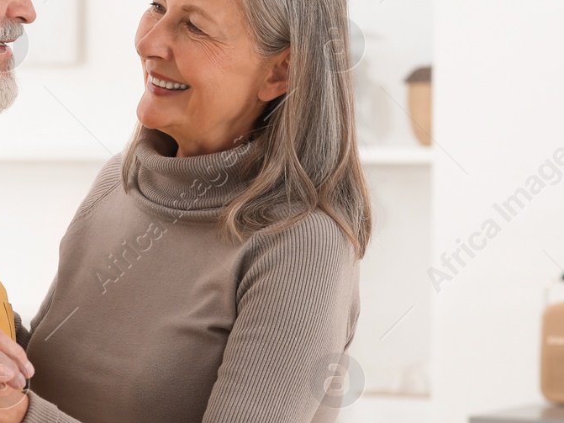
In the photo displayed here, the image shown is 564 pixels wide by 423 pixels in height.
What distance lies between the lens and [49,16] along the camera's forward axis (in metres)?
3.34

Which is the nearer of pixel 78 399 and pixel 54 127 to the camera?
pixel 78 399

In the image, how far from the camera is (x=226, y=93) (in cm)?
155

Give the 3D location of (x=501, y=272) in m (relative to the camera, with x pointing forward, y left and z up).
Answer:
(2.93, -0.51, -0.14)

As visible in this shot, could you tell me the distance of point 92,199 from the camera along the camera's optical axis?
1739mm

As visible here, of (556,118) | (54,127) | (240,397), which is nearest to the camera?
(240,397)

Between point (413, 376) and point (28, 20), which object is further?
point (413, 376)

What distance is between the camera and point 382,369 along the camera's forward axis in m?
3.31

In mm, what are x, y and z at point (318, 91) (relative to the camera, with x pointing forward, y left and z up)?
(1560, -45, 150)

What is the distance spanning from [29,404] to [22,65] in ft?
7.43

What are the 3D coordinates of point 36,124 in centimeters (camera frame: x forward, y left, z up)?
(342, 69, 24)

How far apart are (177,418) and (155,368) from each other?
0.07m

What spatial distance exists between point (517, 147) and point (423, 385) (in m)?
0.71

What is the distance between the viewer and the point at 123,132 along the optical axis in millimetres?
3334

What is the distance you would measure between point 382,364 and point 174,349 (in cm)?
189

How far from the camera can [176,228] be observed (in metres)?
1.55

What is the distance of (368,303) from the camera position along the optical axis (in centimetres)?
335

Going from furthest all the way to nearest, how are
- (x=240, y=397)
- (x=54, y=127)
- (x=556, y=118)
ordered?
(x=54, y=127) → (x=556, y=118) → (x=240, y=397)

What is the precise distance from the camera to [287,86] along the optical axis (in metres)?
1.58

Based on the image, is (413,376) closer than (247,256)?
No

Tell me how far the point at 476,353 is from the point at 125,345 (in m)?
1.57

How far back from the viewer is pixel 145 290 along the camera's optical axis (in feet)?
5.04

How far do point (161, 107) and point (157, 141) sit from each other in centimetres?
11
